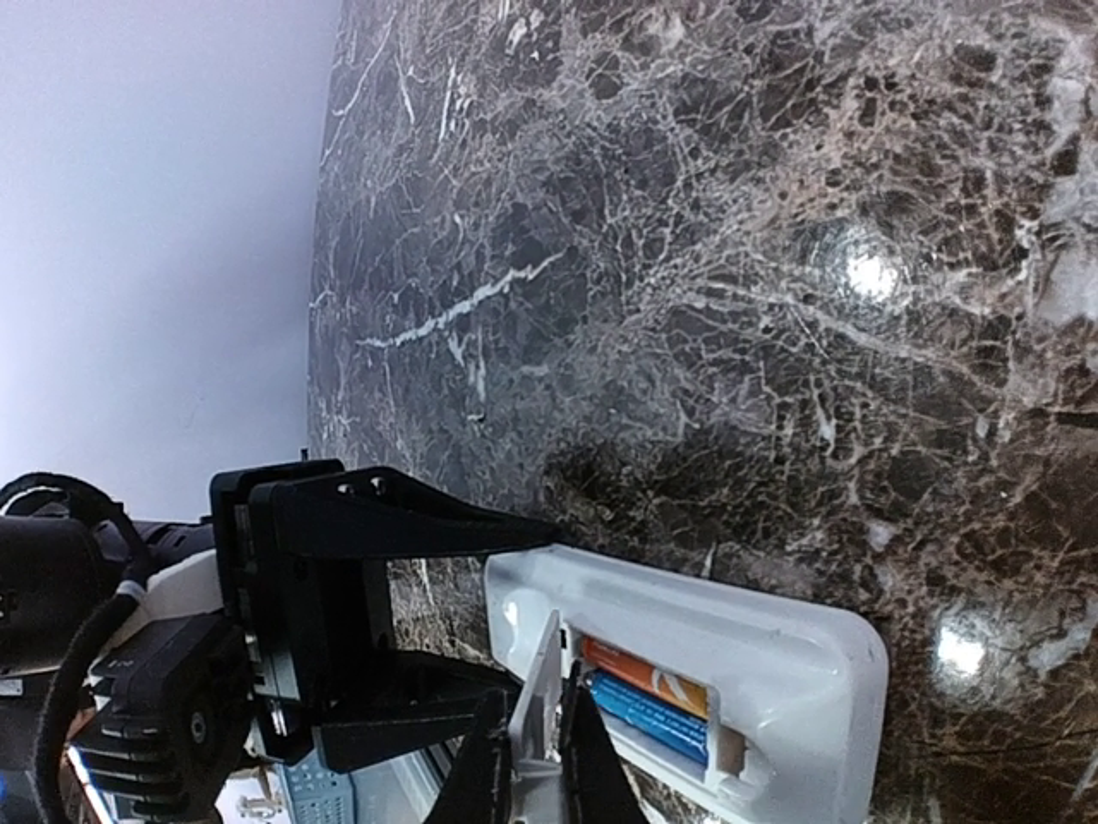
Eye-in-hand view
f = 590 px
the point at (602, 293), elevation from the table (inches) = 0.0
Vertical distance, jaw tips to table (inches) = 1.9
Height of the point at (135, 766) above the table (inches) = 4.8
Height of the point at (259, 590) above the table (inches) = 3.5
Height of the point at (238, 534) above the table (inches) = 3.7
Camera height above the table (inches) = 3.7
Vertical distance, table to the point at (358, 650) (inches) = 2.2
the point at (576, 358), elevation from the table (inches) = 0.0
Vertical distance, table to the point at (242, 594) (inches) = 3.7
